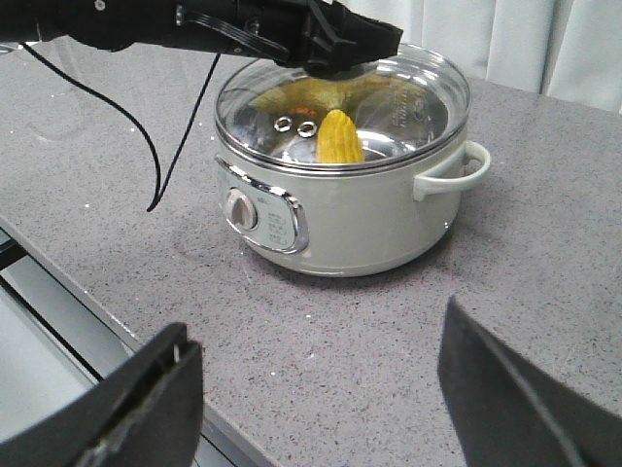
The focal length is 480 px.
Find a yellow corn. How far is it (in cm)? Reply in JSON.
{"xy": [338, 137], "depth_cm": 49.0}
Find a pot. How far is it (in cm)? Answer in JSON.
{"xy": [361, 223], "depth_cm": 39.4}
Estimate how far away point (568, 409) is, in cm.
7.3
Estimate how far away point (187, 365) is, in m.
0.104
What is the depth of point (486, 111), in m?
0.687
